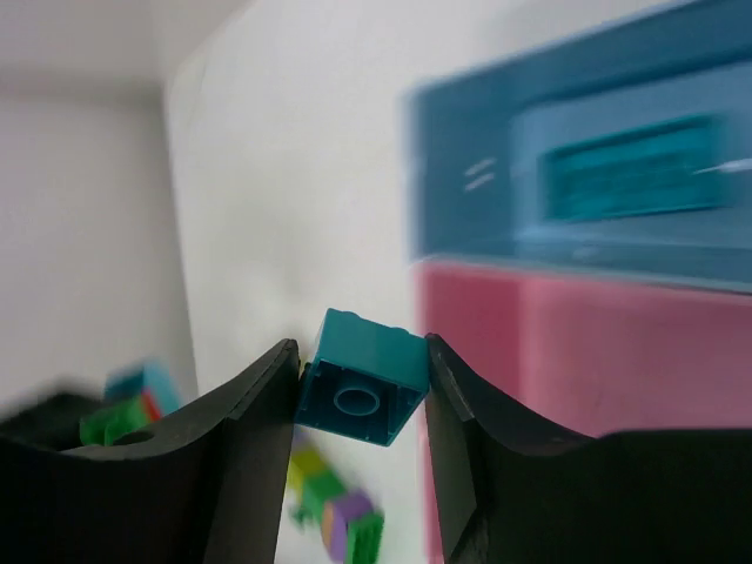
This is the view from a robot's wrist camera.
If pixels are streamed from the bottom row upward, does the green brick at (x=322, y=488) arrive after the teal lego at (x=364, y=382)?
No.

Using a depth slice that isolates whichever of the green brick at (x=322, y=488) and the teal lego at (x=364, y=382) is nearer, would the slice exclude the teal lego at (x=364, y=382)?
No.

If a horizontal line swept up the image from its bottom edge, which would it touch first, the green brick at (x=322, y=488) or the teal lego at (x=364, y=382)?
The green brick.

